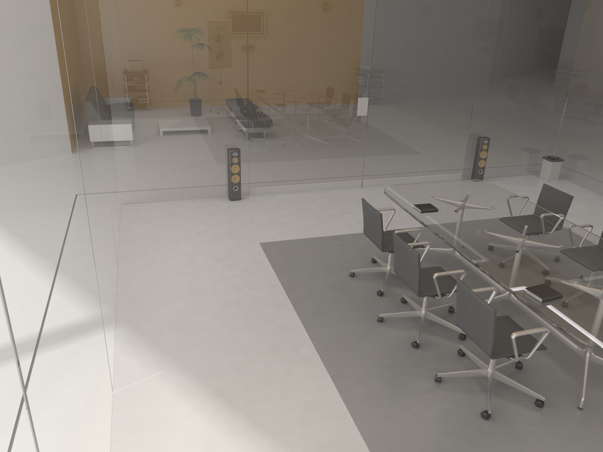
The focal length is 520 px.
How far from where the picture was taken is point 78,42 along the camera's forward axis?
11.2 feet

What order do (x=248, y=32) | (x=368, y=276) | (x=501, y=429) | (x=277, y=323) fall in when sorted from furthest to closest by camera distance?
(x=248, y=32), (x=368, y=276), (x=277, y=323), (x=501, y=429)

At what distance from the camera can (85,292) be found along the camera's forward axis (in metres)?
2.68

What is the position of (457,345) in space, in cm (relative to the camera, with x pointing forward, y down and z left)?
(422, 97, -126)

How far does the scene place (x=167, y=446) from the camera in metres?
3.18

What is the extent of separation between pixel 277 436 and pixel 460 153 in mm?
5997

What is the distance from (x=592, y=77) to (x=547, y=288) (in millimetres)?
5615

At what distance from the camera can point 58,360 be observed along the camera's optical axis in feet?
5.95

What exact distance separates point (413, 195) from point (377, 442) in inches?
109

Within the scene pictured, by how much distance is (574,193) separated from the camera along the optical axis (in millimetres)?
7840

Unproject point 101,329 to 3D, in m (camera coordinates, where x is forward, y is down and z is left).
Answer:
(3.26, 0.65, 1.25)

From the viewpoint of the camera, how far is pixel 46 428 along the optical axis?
1.54 m

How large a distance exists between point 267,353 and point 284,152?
3769mm

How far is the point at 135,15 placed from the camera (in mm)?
6068

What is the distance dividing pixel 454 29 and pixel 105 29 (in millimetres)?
4595

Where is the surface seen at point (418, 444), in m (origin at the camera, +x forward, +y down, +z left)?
(3.26, 1.36, -0.73)

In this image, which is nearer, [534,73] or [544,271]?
[544,271]

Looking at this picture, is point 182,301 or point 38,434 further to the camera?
point 182,301

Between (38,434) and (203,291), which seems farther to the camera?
(203,291)

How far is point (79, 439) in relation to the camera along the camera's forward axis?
82.6 inches

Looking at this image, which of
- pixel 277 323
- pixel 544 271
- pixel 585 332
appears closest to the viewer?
pixel 585 332

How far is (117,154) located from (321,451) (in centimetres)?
479

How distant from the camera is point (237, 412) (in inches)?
137
